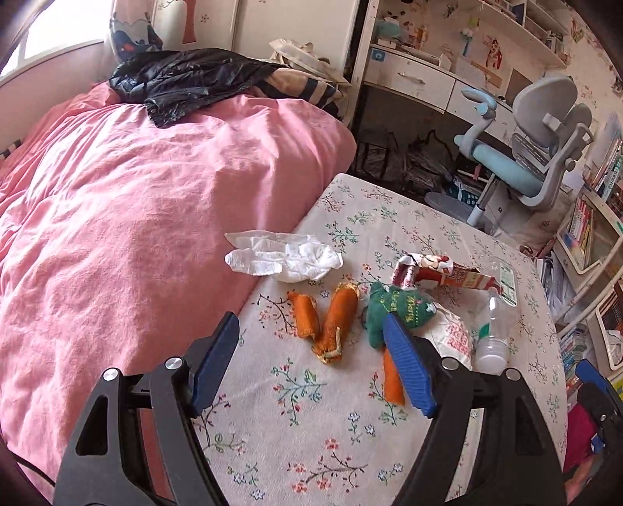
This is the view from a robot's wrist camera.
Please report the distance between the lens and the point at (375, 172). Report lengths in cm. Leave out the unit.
124.1
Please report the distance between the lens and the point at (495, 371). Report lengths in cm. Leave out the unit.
15.9
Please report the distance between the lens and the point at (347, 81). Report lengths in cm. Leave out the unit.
78.3
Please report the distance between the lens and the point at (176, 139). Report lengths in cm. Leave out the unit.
29.0
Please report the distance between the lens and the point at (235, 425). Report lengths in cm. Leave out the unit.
12.6
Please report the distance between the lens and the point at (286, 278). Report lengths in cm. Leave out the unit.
20.5
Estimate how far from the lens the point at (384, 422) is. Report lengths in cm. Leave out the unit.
14.4
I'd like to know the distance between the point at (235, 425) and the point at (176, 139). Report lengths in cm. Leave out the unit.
36.2
